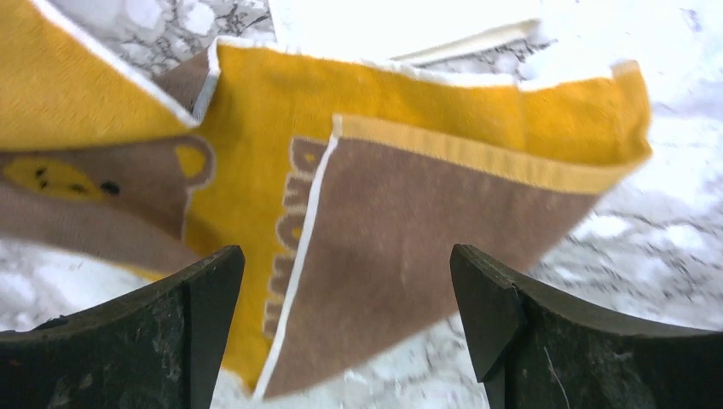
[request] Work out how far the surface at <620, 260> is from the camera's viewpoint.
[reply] 8.6 in
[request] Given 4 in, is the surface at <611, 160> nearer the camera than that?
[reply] no
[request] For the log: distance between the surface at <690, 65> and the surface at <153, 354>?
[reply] 11.1 in
